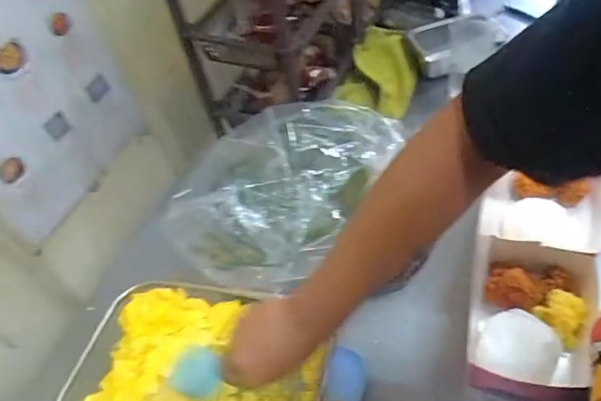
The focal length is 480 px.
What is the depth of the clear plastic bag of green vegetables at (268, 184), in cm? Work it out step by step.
Endpoints: (346, 103), (208, 279)
True span ≈ 30.5 cm
Span in the image = √((346 − 208)² + (279 − 103)²) = 224 px
Distance from the camera = focal length × true span ÷ span in the image = 480 × 30.5 ÷ 224 = 65.4 cm
